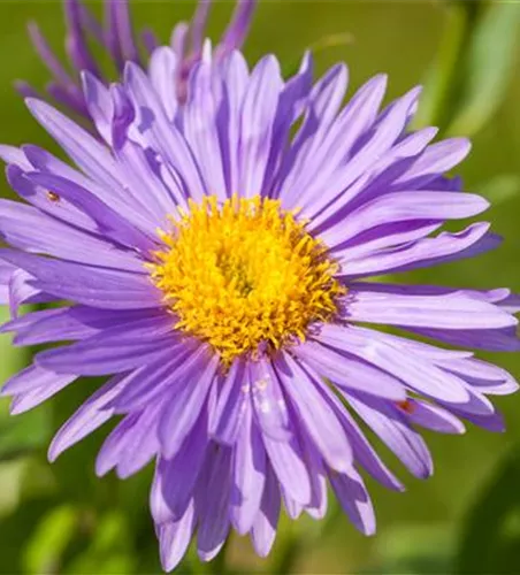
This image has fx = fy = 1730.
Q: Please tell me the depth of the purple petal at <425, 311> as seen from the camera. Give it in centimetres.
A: About 13.5 centimeters.
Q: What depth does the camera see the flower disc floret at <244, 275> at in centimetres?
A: About 14.6 centimeters.
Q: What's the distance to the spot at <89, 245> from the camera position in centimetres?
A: About 13.7 centimeters.
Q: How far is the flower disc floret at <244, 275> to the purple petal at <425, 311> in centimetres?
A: About 1.8 centimeters.
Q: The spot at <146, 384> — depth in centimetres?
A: About 12.9 centimeters.
